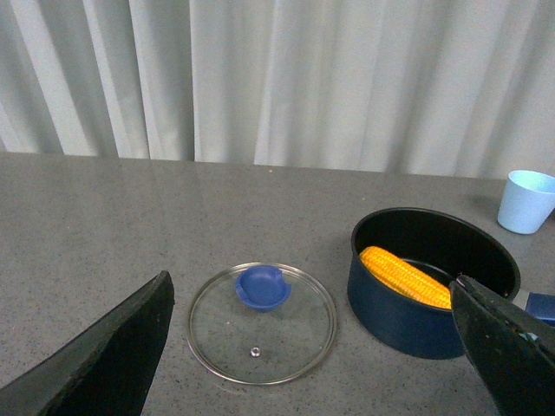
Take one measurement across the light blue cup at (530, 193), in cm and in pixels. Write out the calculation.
True span ~ 10.5 cm
Edges: (520, 233), (536, 172)
Span in the image = sqrt((536 - 520)**2 + (233 - 172)**2) = 63 px
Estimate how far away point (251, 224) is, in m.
0.559
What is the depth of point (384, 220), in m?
0.440
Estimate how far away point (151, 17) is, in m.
0.583
